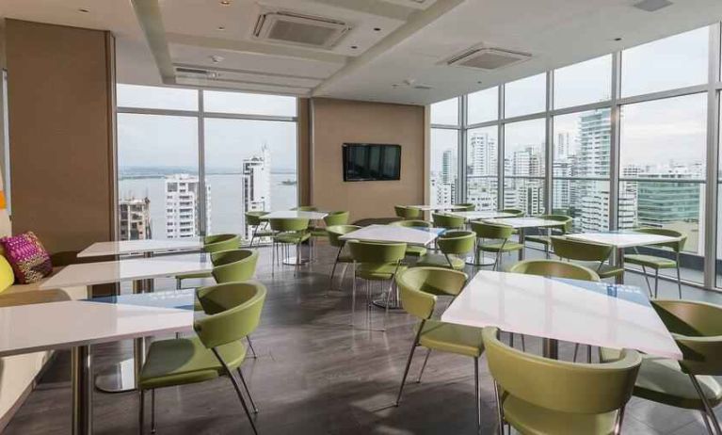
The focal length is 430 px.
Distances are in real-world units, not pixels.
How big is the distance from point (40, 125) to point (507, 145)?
809cm

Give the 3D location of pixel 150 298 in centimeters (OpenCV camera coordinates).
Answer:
(-113, 43, 232)

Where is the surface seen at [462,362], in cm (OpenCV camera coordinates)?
(81, 115, 342)

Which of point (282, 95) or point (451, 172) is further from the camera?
point (451, 172)

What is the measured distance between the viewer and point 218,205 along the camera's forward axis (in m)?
8.73

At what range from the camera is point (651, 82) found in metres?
6.22

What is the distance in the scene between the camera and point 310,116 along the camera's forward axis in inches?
360

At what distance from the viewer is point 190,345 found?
2533mm

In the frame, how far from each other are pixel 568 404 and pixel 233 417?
6.56 feet

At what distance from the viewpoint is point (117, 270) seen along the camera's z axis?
3.04m

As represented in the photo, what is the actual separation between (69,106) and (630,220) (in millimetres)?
7644

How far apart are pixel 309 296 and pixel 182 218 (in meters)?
4.37

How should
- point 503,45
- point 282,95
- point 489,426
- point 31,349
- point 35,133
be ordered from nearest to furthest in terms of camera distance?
point 31,349 → point 489,426 → point 35,133 → point 503,45 → point 282,95

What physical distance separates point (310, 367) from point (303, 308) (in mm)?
1487

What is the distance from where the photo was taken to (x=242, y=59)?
6.23 m

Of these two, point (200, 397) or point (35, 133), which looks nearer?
point (200, 397)

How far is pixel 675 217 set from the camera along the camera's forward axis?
600 centimetres

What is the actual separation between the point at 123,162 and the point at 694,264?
30.3 feet

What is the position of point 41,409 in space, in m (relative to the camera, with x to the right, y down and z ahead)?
(-2.05, 1.23, 2.77)

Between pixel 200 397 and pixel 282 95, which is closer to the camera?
pixel 200 397

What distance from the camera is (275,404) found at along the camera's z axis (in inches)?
111

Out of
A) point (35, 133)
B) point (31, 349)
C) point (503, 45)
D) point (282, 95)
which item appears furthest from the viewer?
point (282, 95)

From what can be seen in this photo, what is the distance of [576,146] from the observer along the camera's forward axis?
753 cm
